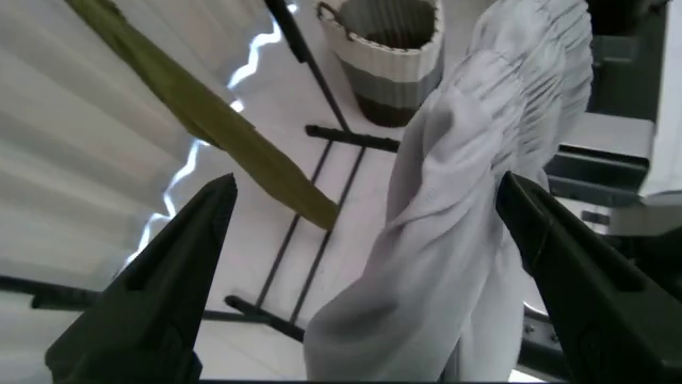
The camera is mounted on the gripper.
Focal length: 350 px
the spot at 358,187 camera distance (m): 1.267
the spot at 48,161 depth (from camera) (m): 1.072
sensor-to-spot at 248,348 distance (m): 1.168
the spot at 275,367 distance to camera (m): 1.119
